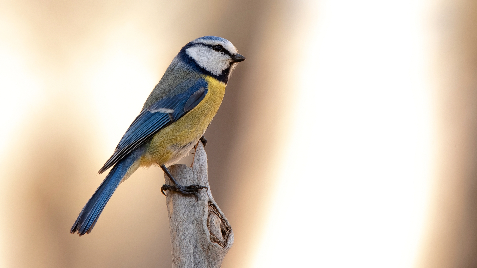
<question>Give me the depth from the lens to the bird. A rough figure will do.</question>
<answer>About 19 centimetres from the camera.</answer>
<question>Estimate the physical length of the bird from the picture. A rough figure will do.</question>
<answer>I'd guess 11 centimetres.</answer>
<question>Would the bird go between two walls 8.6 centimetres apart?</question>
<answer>yes</answer>
